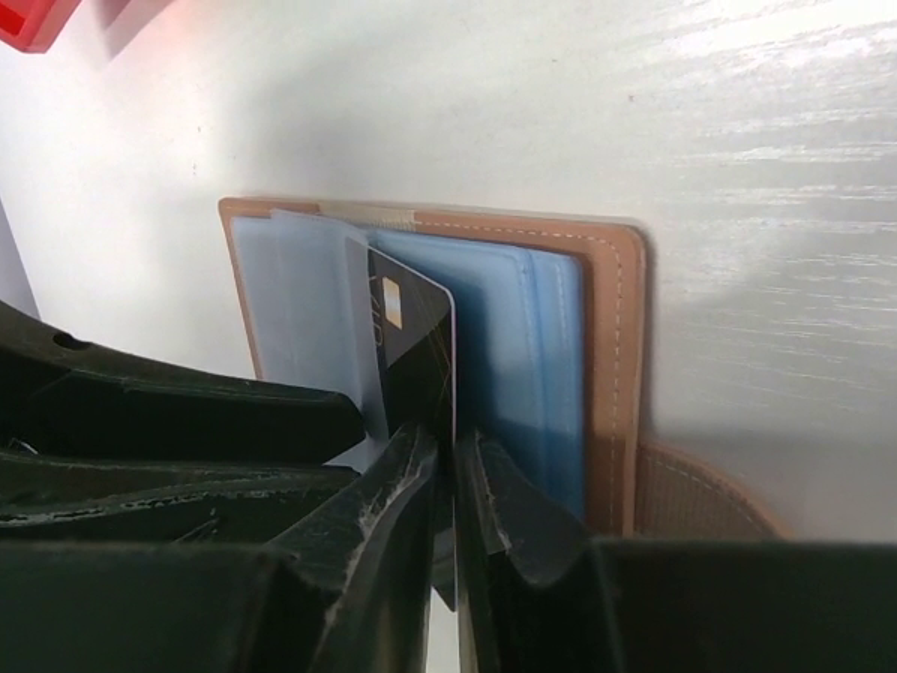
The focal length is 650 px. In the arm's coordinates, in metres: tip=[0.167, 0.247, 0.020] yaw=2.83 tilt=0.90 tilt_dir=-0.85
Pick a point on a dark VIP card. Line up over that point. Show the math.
Dark VIP card: at (411, 303)
Going straight down, the gripper lands at: (448, 435)
Error right in the picture ≈ -0.019 m
Error up in the picture ≈ 0.025 m
Picture right, in the arm's axes = (cos(yaw), sin(yaw)) = (cos(2.83), sin(2.83)) = (-0.952, 0.307)
Picture up, in the arm's axes = (-sin(yaw), cos(yaw)) = (-0.307, -0.952)
Move = error right · picture right + error up · picture up = -0.019 · (-0.952, 0.307) + 0.025 · (-0.307, -0.952) = (0.010, -0.030) m
New position = tip + move = (0.167, 0.247) + (0.010, -0.030) = (0.177, 0.217) m
Distance to move = √(0.010² + (-0.030)²) = 0.032 m
Lined up to begin with (within 0.02 m)? 0.032 ≥ 0.02, so no
